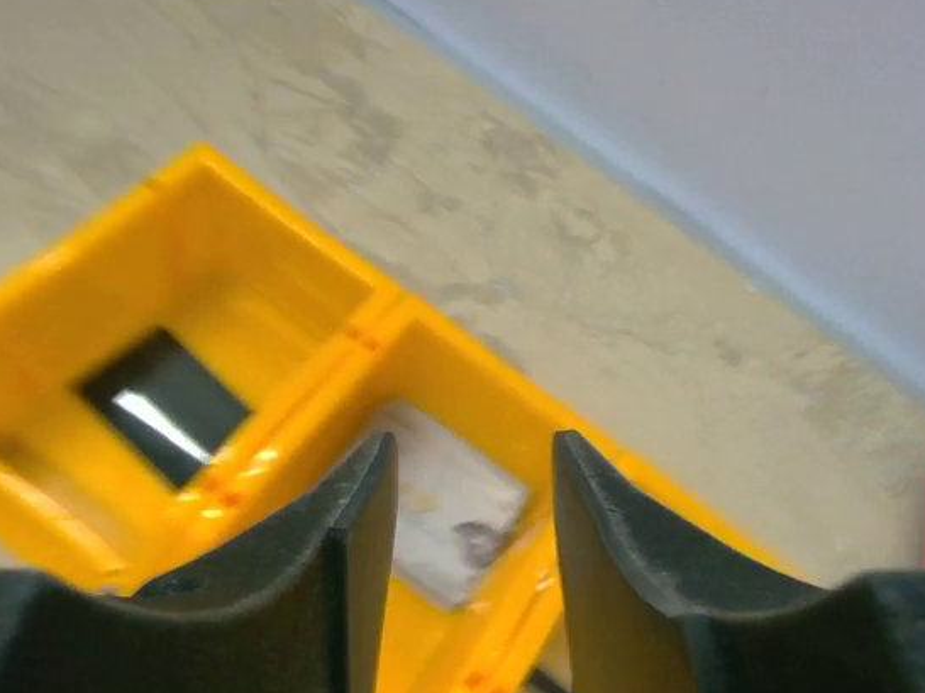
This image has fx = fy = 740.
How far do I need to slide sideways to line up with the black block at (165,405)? Left by 15 centimeters.
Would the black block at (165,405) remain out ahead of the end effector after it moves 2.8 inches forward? Yes.
